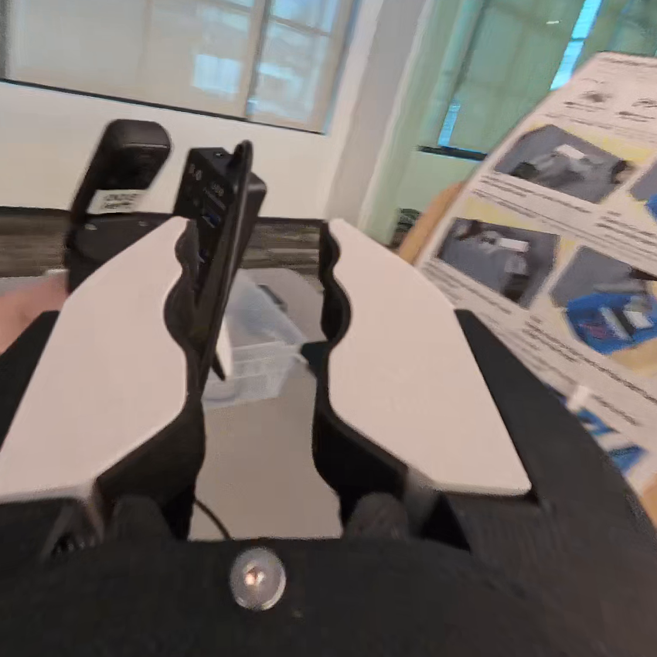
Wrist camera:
| point x=224, y=251 depth | 23.4 centimetres |
| point x=602, y=412 to point x=419, y=334 dist | 40.9 centimetres |
| d(point x=324, y=38, point x=224, y=251) | 358.0 centimetres |
